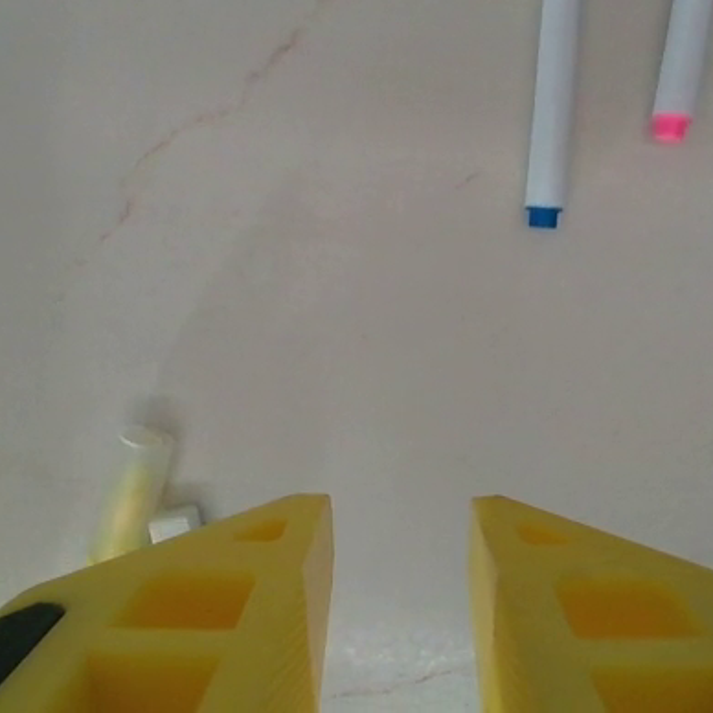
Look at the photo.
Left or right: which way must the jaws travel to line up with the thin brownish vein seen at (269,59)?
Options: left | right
left
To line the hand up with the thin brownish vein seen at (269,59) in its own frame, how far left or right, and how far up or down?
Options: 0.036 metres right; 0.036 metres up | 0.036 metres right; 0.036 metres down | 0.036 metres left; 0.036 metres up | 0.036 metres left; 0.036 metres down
0.036 metres left; 0.036 metres up
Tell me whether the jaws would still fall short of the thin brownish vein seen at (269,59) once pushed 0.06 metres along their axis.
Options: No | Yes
Yes
